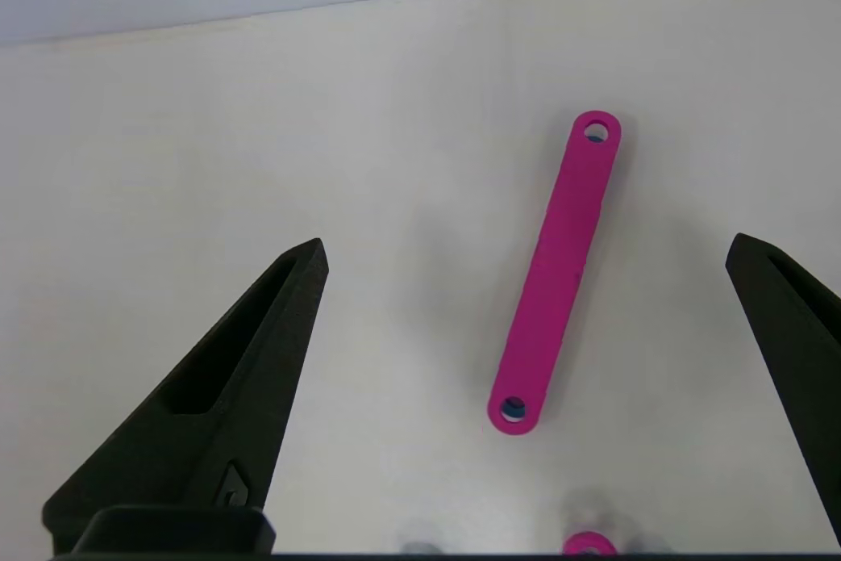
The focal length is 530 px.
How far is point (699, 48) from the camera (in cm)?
22.7
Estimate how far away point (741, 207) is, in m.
0.212
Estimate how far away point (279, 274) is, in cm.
11.2
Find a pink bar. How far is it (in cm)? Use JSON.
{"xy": [531, 348], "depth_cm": 19.8}
